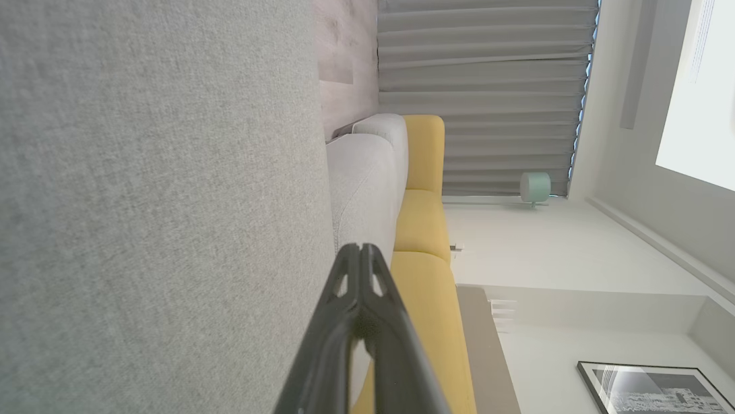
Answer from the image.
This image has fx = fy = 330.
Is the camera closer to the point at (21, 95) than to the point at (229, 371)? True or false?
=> True
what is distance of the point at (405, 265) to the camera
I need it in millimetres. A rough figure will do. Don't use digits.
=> One thousand six hundred thirty-six millimetres
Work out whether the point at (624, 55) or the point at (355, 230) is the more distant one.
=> The point at (624, 55)
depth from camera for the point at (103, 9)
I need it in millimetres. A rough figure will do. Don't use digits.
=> One hundred nine millimetres
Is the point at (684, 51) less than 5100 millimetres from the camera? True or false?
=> True
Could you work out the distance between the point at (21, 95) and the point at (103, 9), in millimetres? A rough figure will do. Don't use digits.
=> Forty-four millimetres
